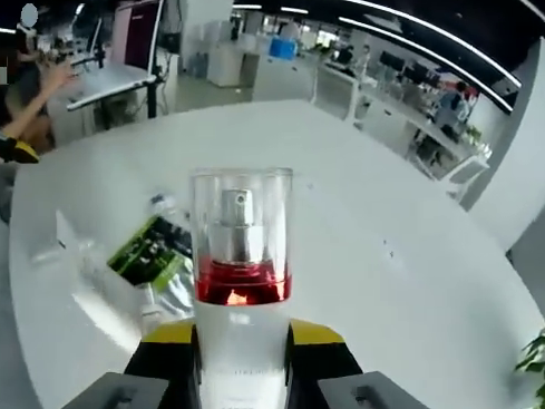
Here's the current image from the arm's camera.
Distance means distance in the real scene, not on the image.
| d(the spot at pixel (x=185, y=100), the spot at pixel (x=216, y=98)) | 44 centimetres. |
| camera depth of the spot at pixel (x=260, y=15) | 380 centimetres. |
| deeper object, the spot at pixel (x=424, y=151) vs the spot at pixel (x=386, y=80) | The spot at pixel (x=386, y=80). |
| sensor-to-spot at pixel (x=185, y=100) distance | 263 centimetres. |
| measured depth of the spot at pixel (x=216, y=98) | 289 centimetres. |
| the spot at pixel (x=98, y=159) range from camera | 43 centimetres. |
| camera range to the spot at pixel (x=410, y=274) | 40 centimetres. |
